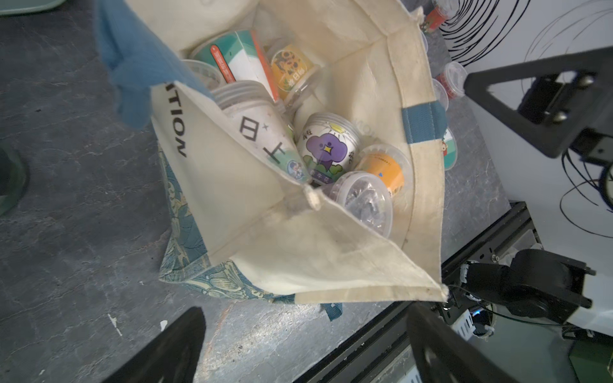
Input: Give the along-axis distance from the fingertip plane to the canvas bag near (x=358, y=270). Measure in cm.
Output: about 4.0 centimetres
Input: Is the canvas bag found on the right side of the jaws from the camera's view?
Output: yes
